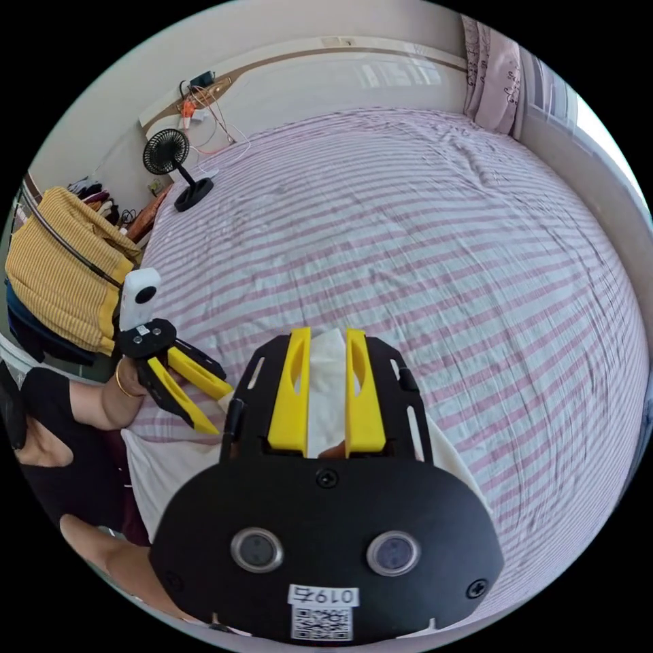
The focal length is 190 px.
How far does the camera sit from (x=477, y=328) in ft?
0.70

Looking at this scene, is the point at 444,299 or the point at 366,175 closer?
the point at 444,299

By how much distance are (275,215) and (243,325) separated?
0.832ft

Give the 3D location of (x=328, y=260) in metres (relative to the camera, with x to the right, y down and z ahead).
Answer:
(0.002, -0.110, 0.291)

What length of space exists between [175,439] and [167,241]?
0.59 metres

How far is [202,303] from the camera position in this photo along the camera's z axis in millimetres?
319

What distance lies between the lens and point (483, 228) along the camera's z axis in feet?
0.85

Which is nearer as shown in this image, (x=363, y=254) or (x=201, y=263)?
(x=363, y=254)

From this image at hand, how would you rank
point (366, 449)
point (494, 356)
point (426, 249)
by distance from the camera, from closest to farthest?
point (366, 449) → point (494, 356) → point (426, 249)

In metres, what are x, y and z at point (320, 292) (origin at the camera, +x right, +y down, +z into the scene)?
(-0.010, -0.055, 0.274)

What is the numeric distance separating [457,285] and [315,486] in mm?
296

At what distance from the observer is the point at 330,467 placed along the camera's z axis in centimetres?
4.7

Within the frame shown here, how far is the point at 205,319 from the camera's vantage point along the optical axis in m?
0.30

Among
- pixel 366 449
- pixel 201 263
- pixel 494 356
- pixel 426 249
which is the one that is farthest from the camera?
pixel 201 263

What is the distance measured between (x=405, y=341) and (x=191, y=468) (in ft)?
1.24

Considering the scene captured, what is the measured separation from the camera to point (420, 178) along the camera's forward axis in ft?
1.10

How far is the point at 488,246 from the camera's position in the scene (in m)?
0.25

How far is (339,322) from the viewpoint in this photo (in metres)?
0.25

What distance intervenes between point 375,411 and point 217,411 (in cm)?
26.1

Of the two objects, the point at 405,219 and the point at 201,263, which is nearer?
the point at 405,219

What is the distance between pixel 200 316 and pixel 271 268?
163 mm

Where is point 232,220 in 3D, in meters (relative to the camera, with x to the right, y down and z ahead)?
(-0.231, -0.269, 0.392)

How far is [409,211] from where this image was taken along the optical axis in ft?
0.99
